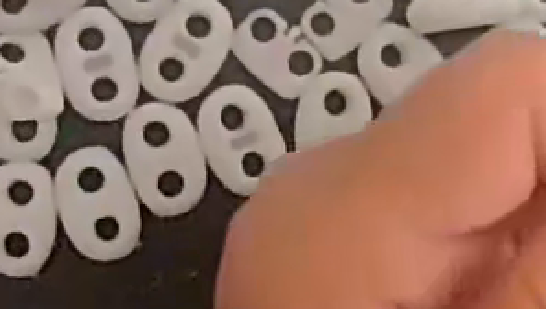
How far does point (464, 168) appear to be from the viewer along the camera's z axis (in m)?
0.139

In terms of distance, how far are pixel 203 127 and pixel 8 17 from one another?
4.4 centimetres

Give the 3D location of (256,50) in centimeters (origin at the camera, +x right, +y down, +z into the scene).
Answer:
(-0.3, -2.1, 21.3)

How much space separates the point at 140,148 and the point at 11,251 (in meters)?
0.033

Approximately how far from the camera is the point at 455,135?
0.459 ft

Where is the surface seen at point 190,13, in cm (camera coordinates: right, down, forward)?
(-1.6, -2.8, 20.9)

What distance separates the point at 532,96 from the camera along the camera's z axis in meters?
0.139

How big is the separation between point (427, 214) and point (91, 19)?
0.306 ft

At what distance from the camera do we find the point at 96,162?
207mm

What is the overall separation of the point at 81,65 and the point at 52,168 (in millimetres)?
21

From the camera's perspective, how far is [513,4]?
0.214m

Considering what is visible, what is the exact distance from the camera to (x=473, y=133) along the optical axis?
139mm

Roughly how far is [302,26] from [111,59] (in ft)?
0.130

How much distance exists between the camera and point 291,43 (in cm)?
21.4

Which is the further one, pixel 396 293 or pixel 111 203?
pixel 111 203

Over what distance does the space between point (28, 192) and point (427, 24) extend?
0.283ft

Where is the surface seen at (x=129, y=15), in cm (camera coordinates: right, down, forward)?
(-2.8, -2.7, 20.7)

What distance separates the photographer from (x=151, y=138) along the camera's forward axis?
208 mm

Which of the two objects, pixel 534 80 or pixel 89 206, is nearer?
pixel 534 80

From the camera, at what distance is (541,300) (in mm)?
139
